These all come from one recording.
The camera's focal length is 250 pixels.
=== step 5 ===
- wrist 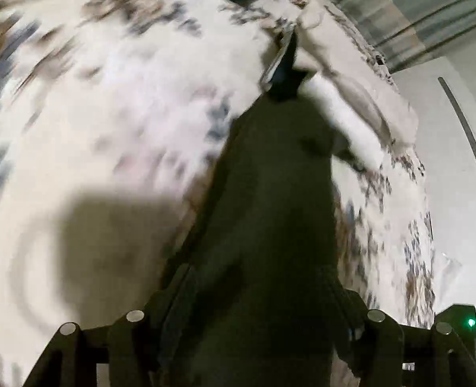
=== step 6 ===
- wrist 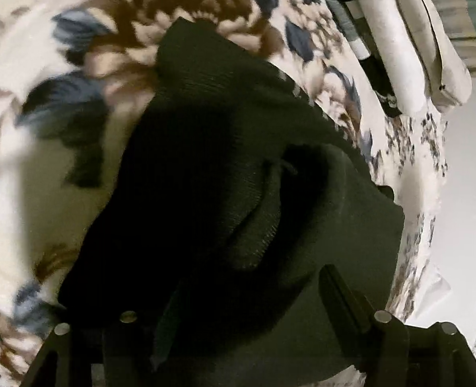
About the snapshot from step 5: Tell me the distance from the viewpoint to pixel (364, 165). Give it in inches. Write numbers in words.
Nineteen inches.
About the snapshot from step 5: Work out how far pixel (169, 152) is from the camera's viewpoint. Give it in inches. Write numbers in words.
Eleven inches.
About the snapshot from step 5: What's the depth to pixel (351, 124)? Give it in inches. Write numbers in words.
Seventeen inches.
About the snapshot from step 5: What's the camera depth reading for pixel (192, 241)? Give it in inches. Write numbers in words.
Ten inches.
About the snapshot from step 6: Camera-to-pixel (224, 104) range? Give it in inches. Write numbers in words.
Six inches.
